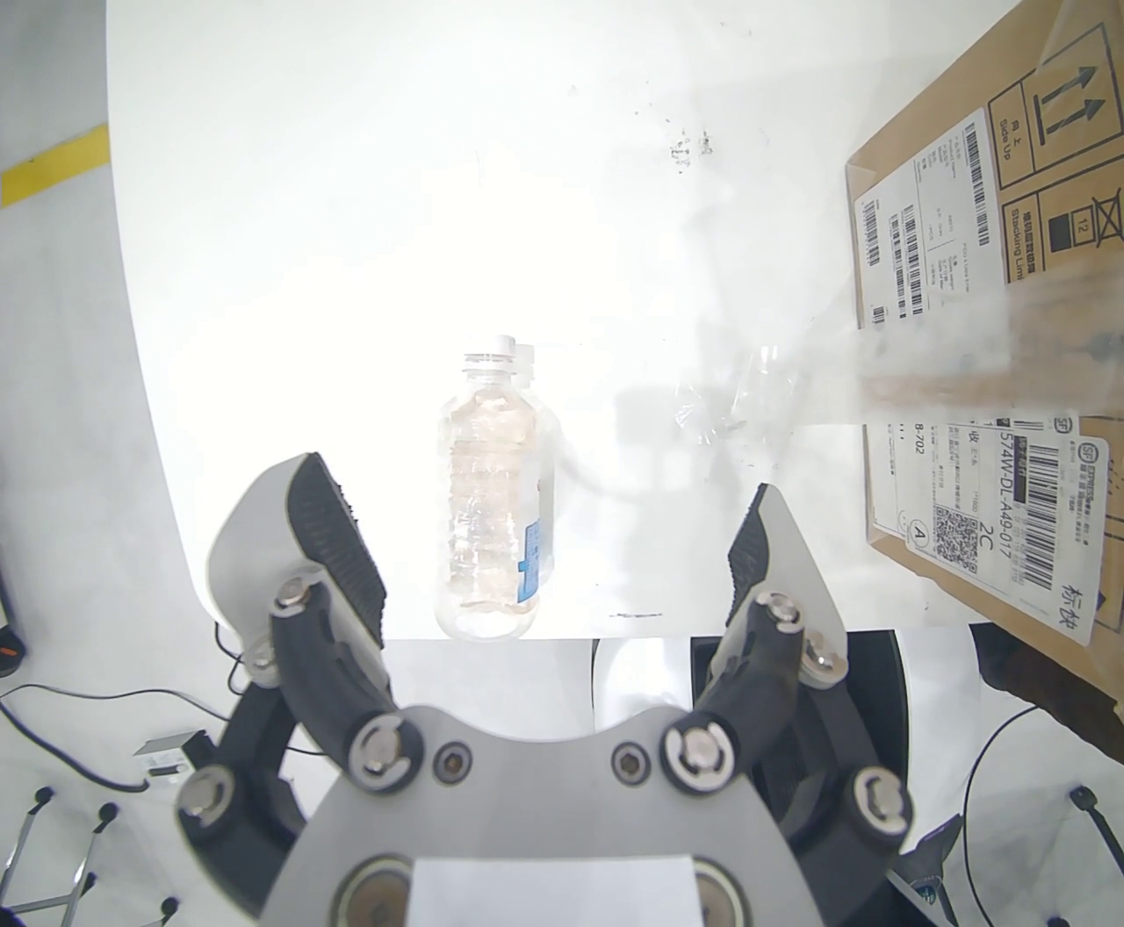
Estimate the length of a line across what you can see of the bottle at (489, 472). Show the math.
Physical size ≈ 17.3 cm
Edge pixels: (487, 639), (491, 338)
Apparent size = √((491 − 487)² + (639 − 338)²) = 301 px
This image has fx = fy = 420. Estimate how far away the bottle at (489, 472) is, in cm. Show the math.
Depth = focal length × physical size ÷ apparent size = 420 × 17.3 ÷ 301 = 24.1 cm
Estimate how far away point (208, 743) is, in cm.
114.4
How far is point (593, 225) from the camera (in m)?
0.26
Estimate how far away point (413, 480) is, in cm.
30.2
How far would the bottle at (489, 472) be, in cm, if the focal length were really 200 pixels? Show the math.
Depth = focal length × physical size ÷ apparent size = 200 × 17.3 ÷ 301 = 11.5 cm
